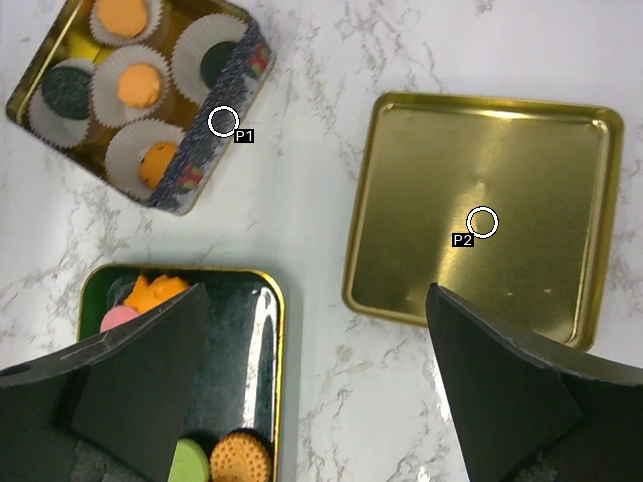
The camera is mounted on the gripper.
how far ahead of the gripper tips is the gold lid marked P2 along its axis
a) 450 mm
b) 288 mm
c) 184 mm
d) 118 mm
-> d)
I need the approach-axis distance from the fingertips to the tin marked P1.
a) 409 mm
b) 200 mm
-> b)
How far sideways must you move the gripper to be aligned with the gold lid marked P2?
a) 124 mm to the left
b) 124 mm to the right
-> b)
